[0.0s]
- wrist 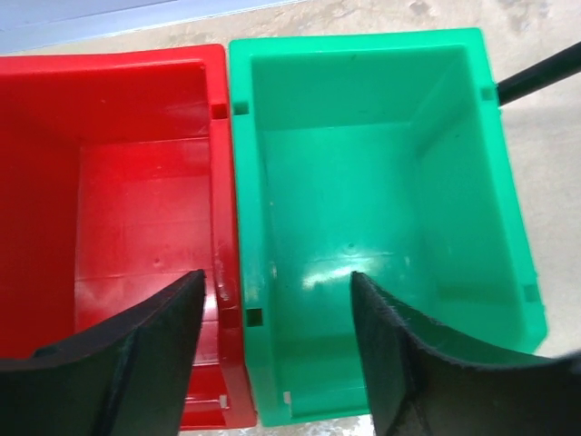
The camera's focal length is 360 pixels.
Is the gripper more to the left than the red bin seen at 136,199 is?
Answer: no
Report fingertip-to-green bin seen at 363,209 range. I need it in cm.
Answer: 9.7
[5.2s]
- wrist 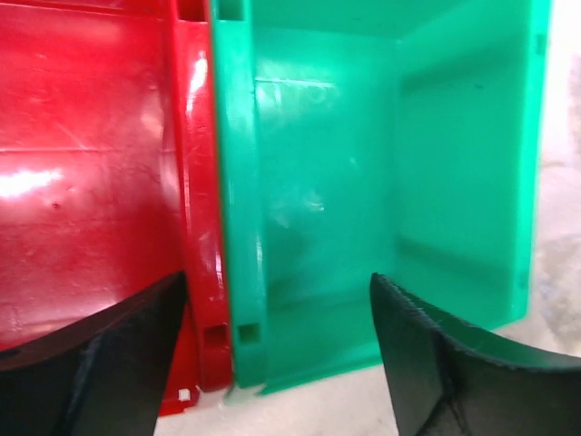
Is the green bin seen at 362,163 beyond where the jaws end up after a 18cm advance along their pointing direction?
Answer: no
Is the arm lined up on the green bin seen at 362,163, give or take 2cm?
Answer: no
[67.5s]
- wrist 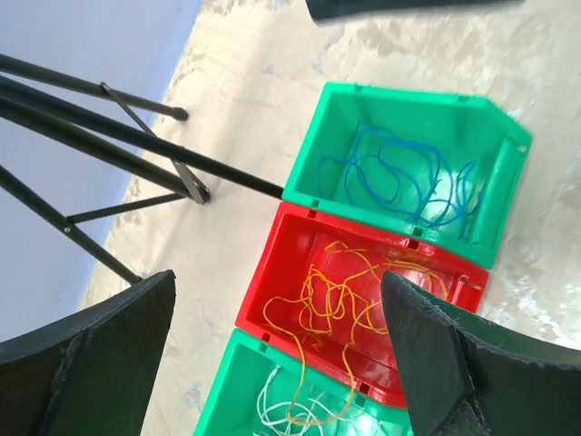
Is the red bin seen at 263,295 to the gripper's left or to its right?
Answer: left
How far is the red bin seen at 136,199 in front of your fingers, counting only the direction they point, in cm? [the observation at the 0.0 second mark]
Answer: 8.0
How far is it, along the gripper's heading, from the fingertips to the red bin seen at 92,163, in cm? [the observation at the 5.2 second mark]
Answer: 4.0
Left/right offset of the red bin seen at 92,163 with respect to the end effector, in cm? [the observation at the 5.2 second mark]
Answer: left by 8.0
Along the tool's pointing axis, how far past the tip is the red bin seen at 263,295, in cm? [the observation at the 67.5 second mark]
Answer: 8.3
